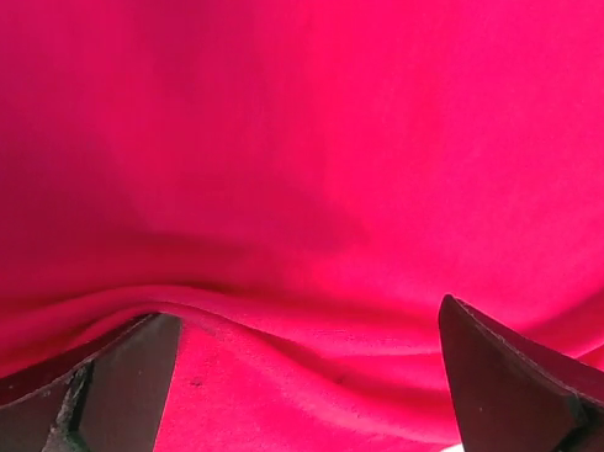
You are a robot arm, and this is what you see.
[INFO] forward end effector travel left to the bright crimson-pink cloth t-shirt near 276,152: 32mm
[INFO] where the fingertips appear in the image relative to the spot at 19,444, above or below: above
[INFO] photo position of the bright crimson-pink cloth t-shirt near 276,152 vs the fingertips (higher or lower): higher
